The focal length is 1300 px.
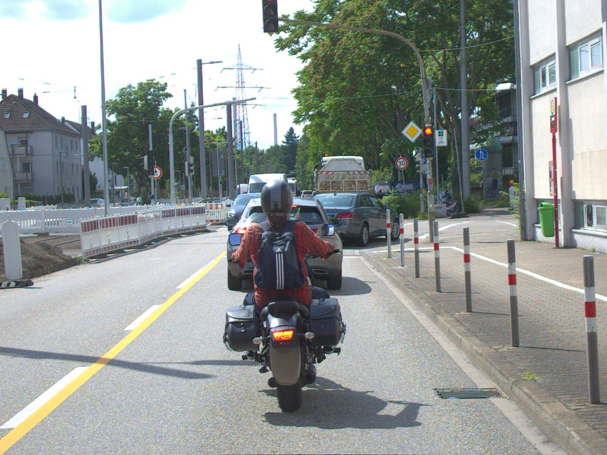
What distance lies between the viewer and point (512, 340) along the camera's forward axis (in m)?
12.3

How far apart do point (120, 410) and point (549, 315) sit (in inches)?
253

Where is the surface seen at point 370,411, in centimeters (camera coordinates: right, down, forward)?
(48, 133, 939)

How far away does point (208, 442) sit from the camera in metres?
8.17

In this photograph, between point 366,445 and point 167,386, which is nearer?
point 366,445

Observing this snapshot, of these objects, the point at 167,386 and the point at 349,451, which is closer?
the point at 349,451

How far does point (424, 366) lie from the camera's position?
11718 mm

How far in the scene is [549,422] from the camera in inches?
336

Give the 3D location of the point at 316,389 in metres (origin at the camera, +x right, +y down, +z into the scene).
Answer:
(0.09, 1.12, 9.01)

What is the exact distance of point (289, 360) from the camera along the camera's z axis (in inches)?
338

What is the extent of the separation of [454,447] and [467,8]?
197ft

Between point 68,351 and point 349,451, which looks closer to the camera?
point 349,451

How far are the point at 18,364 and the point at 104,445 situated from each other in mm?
4442

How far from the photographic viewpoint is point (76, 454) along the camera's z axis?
25.9ft

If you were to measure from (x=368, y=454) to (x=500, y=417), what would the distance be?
1.37 m

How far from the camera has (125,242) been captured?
35.8m

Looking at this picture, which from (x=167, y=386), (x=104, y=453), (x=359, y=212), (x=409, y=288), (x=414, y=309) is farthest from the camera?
(x=359, y=212)

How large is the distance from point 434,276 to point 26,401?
1192 centimetres

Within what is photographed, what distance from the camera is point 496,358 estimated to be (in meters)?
11.2

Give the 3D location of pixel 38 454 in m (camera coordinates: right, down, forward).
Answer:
(-1.60, 1.37, 7.89)

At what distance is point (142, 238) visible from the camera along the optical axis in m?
37.8

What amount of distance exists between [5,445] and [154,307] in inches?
364

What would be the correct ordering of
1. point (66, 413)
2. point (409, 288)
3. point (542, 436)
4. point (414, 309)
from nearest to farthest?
1. point (542, 436)
2. point (66, 413)
3. point (414, 309)
4. point (409, 288)
